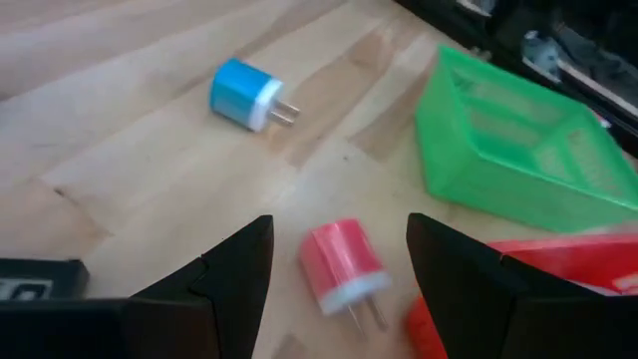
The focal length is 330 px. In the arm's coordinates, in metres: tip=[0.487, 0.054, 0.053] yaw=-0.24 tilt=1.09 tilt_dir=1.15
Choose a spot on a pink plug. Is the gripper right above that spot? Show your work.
Pink plug: pixel (346, 273)
Where the gripper would land: (306, 290)
Error right in the picture ≈ 0.013 m
Error up in the picture ≈ 0.002 m
Picture right, in the arm's axes = (cos(yaw), sin(yaw)) = (cos(-0.24), sin(-0.24)) = (0.971, -0.238)
Picture up, in the arm's axes = (-sin(yaw), cos(yaw)) = (0.238, 0.971)
Move = error right * picture right + error up * picture up = 0.013 * (0.971, -0.238) + 0.002 * (0.238, 0.971) = (0.013, -0.001) m
Goal = tip + move = (0.487, 0.054) + (0.013, -0.001) = (0.500, 0.053) m
Distance to move = sqrt(0.013^2 + (-0.001)^2) = 0.013 m
Lined up (within 0.02 m)? 0.013 < 0.02, so yes
